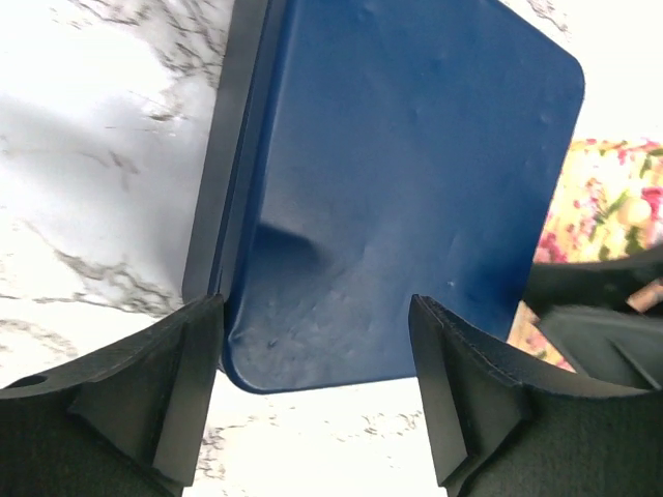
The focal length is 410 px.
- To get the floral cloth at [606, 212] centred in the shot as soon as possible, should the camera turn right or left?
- Right
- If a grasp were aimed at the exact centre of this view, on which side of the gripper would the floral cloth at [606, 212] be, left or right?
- Right
